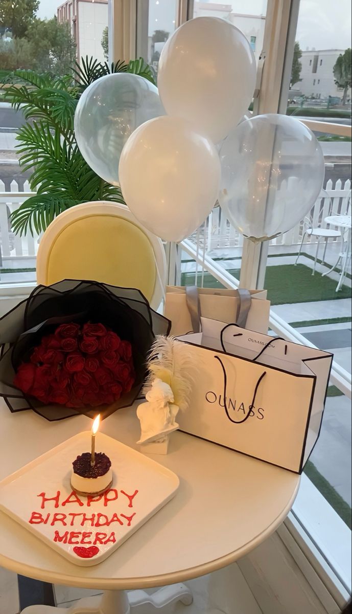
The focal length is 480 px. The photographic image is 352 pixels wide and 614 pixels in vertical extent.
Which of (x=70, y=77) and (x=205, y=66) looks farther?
(x=70, y=77)

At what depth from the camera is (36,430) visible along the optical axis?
3.24ft

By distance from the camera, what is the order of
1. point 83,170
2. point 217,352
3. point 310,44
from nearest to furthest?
point 217,352 < point 310,44 < point 83,170

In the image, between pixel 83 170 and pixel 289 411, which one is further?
pixel 83 170

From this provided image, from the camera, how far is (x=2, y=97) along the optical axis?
2426 mm

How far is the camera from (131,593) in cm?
140

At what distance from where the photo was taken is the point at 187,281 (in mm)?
2668

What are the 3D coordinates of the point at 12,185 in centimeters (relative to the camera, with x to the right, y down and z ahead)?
(-92, -68, 271)

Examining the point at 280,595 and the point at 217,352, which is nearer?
the point at 217,352

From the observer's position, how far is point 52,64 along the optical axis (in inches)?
99.0

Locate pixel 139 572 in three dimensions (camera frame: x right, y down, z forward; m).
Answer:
(-0.05, 0.39, 0.70)

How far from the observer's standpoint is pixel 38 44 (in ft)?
8.10

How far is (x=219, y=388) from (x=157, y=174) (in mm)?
468

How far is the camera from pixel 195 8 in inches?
84.5

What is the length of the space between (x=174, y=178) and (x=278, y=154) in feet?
0.84

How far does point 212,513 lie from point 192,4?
7.25ft

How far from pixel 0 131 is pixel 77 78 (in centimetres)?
50

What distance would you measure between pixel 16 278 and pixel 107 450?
220cm

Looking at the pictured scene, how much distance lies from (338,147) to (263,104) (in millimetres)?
365

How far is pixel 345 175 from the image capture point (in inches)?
51.6

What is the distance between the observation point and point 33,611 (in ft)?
4.17

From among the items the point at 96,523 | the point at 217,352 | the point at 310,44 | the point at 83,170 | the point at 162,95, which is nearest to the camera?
the point at 96,523

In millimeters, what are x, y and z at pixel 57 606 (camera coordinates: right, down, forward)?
(-354, 894, 1437)
